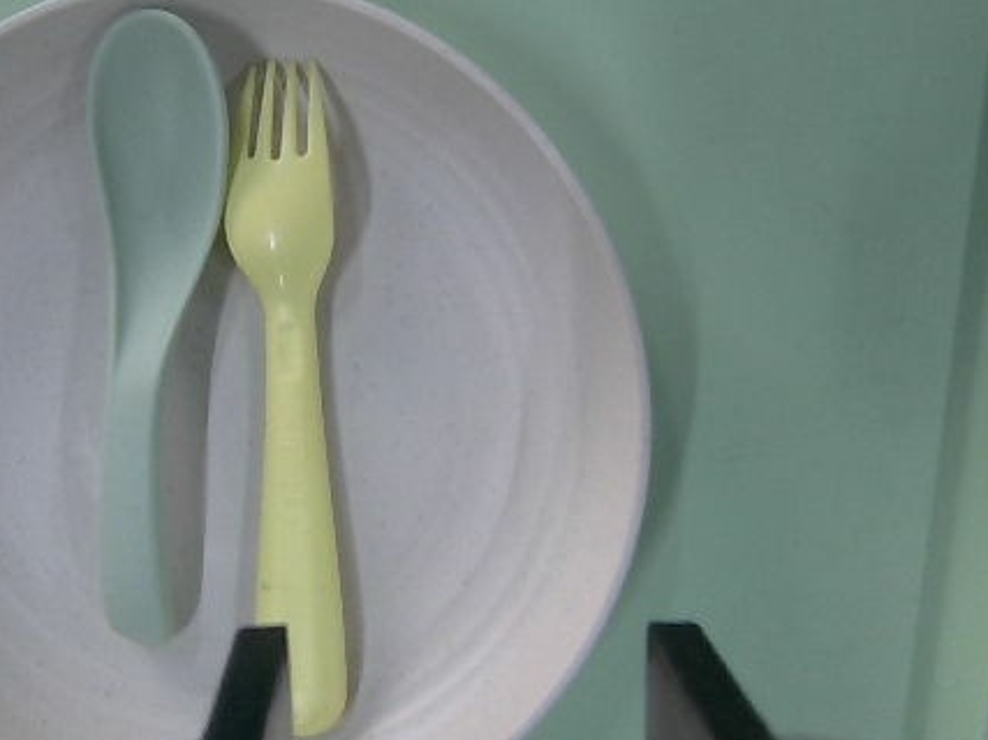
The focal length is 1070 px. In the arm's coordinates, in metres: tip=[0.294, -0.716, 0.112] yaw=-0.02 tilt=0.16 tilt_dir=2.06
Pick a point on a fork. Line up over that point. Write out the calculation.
Fork: at (281, 206)
Spot straight below the gripper: (474, 553)
Gap right in the image: about -0.043 m
Gap up in the image: about 0.083 m
Image right, in the arm's axes = (cos(yaw), sin(yaw)) = (cos(-0.02), sin(-0.02)) = (1.000, -0.020)
Image up, in the arm's axes = (-sin(yaw), cos(yaw)) = (0.020, 1.000)
Move = gap right * image right + gap up * image up = -0.043 * (1.000, -0.020) + 0.083 * (0.020, 1.000) = (-0.041, 0.084) m
New position = tip + move = (0.294, -0.716) + (-0.041, 0.084) = (0.253, -0.632) m
Distance to move = sqrt((-0.041)^2 + 0.084^2) = 0.093 m
Lined up already (within 0.02 m)? 0.093 >= 0.02, so no
